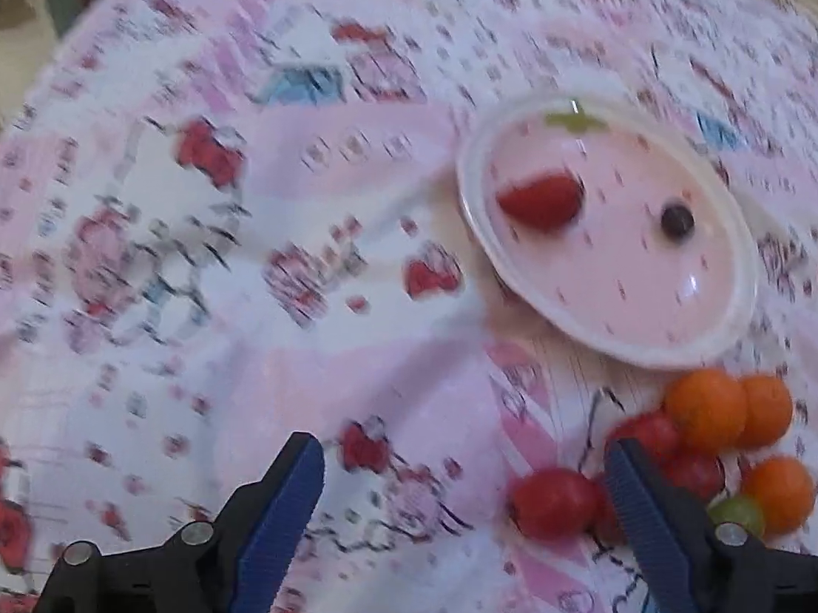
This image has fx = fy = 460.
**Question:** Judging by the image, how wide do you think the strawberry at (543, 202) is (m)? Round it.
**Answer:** Around 0.03 metres across.

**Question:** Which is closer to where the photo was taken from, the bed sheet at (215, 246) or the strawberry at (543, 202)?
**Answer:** Closer: the bed sheet

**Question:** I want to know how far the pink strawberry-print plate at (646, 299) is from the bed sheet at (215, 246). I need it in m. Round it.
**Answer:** approx 0.23 metres

